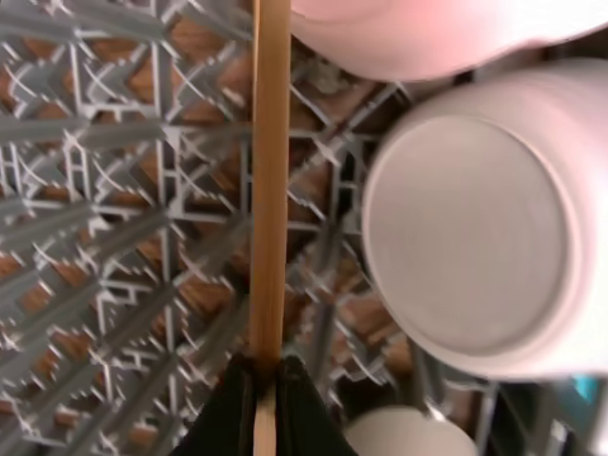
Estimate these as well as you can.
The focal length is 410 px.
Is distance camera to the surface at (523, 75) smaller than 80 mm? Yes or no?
No
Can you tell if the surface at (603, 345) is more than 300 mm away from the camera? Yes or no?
No
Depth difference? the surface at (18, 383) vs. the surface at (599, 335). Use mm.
181 mm
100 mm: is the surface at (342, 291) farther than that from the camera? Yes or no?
Yes
